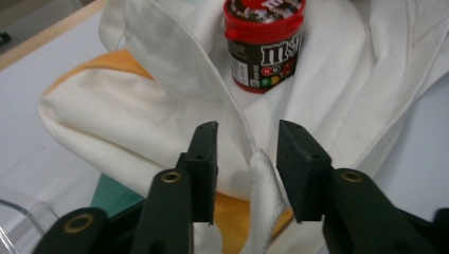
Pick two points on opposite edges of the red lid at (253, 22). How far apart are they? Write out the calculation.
Actual size ≈ 5.8 cm
Opposite edges: (225, 22), (302, 22)
Apparent size = 302 - 225 = 77 px
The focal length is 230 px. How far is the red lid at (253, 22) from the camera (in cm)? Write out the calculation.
Distance = focal length · actual size / apparent size = 230 · 5.8 / 77 = 17.3 cm
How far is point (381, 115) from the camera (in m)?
0.167
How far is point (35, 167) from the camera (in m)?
0.206
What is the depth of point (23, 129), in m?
0.236
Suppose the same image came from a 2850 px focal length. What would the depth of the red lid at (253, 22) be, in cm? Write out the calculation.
Distance = focal length · actual size / apparent size = 2850 · 5.8 / 77 = 214.7 cm
